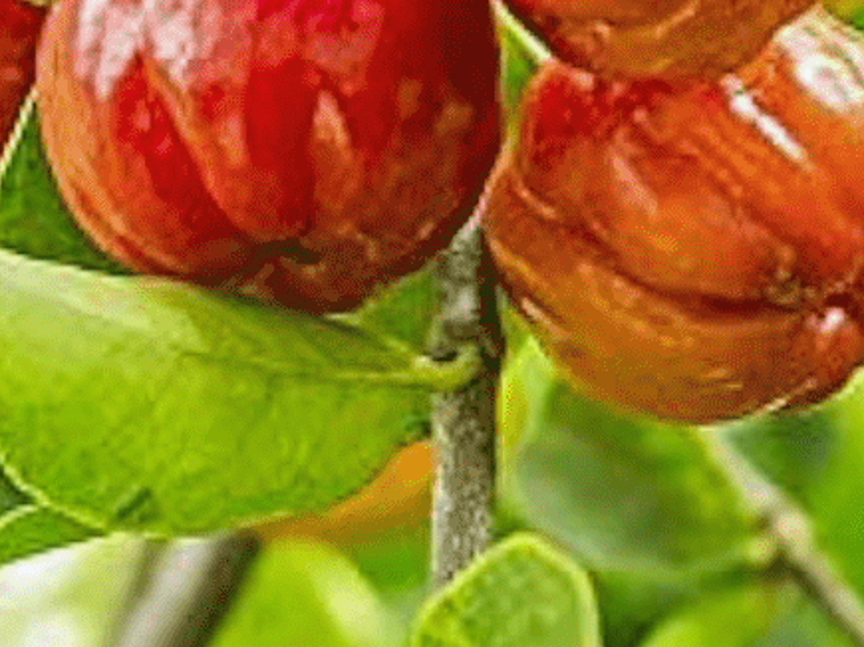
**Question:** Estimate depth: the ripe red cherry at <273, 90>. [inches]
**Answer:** Around 13.4 inches.

